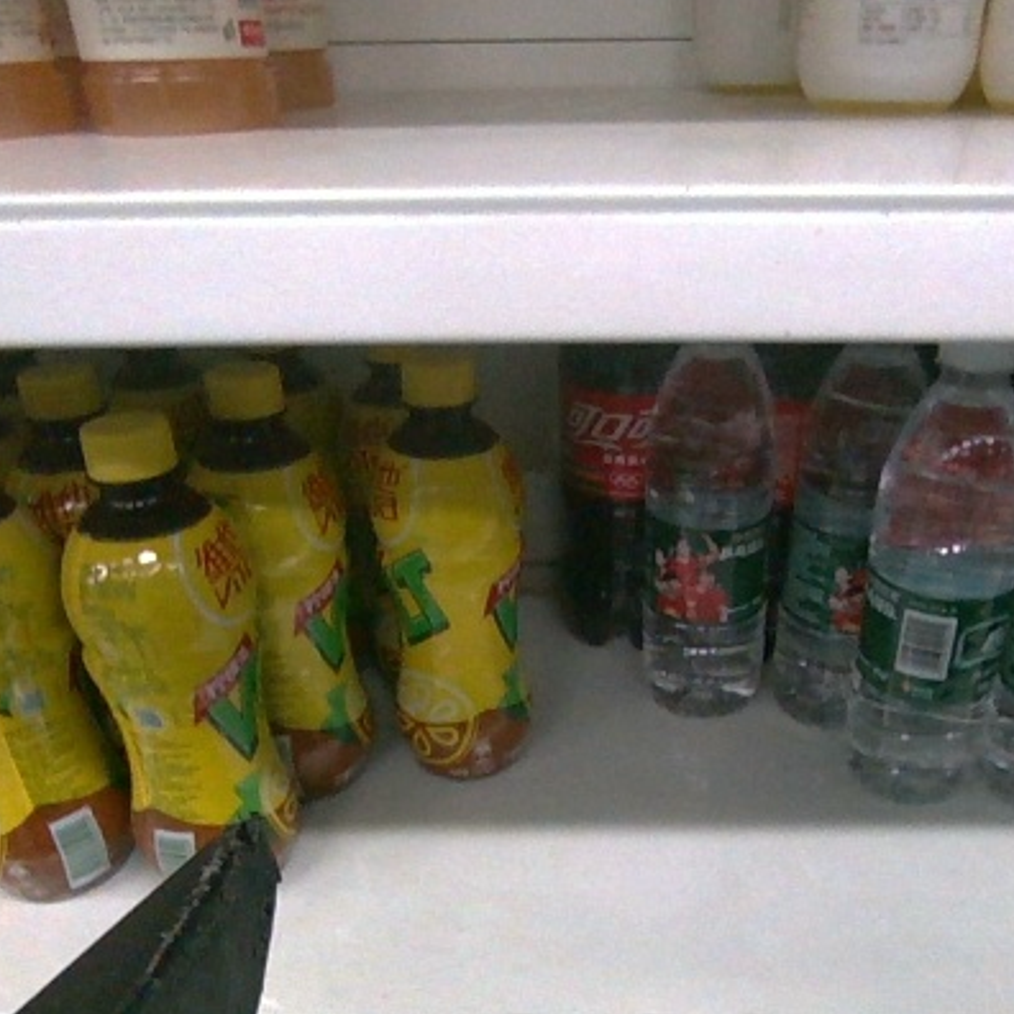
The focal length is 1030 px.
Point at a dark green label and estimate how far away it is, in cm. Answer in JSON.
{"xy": [928, 649], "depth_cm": 44.7}
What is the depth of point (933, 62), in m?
0.366
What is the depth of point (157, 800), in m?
0.411
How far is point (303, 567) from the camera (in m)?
0.432
